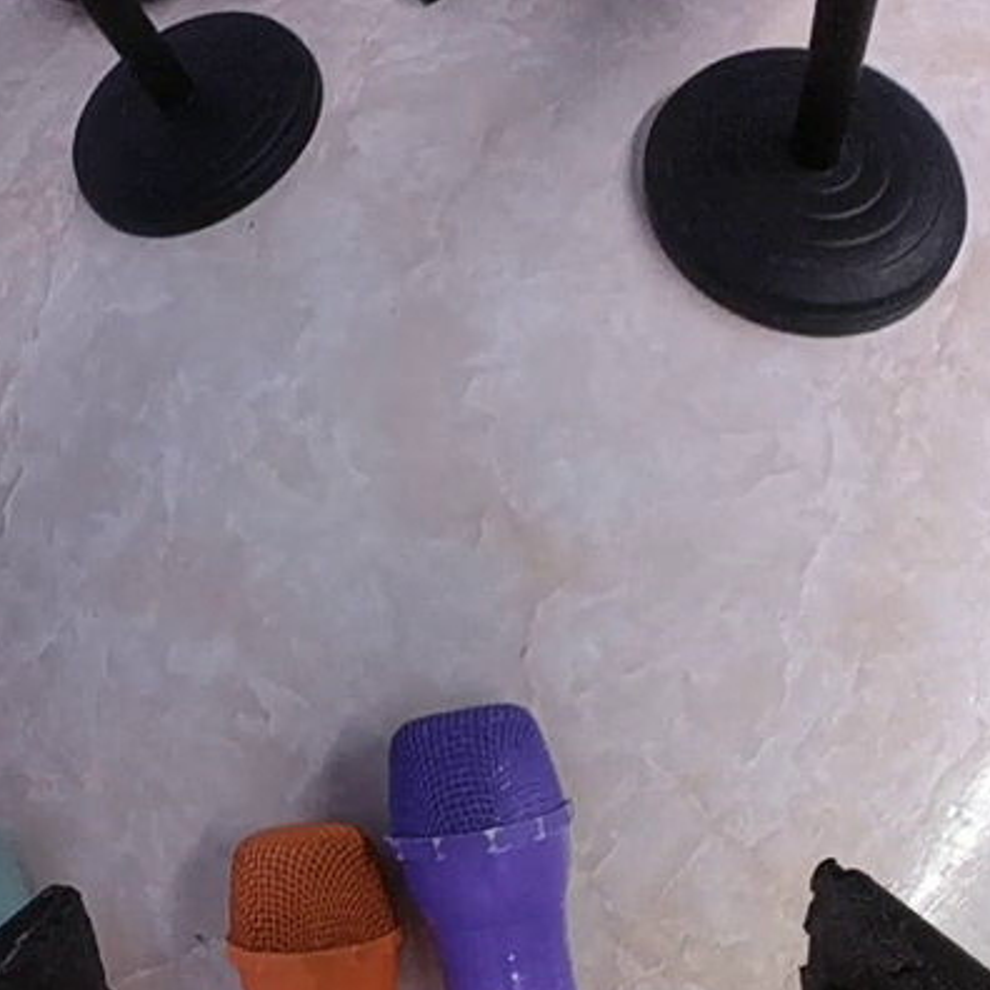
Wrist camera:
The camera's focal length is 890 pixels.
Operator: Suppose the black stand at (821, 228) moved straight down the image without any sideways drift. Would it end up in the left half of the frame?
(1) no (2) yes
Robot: 1
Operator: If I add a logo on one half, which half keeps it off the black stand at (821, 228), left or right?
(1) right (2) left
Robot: 2
